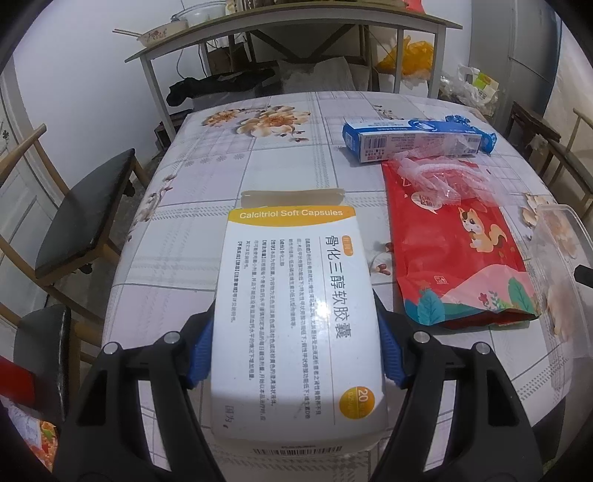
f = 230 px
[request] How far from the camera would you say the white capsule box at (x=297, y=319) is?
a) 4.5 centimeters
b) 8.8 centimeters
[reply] b
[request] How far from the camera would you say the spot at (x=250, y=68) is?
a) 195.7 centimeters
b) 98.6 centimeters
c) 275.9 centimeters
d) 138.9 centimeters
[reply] d
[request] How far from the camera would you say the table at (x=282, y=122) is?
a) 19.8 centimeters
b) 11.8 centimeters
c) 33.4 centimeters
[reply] c
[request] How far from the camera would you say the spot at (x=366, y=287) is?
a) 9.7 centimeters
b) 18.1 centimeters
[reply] a
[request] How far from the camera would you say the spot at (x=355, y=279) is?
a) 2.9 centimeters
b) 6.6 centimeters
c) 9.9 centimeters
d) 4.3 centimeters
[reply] c
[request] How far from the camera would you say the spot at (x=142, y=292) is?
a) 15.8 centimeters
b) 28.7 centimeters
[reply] a
